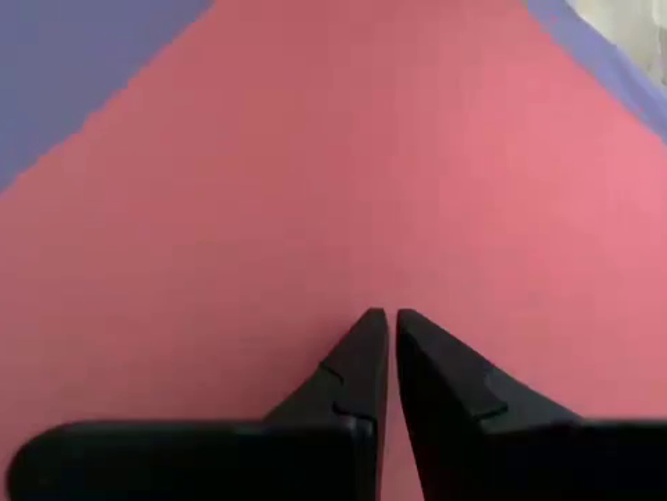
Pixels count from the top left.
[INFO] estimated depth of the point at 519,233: 13 centimetres
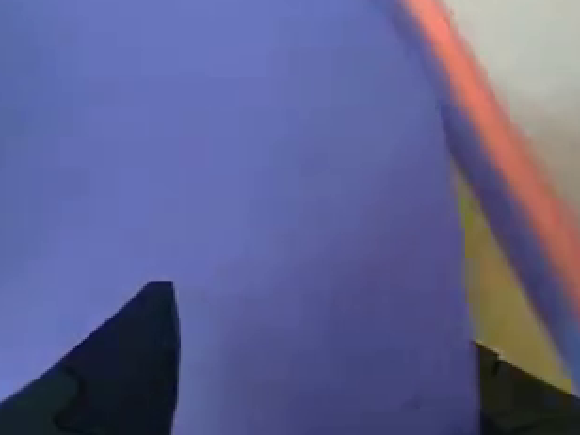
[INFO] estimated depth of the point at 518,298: 11 centimetres
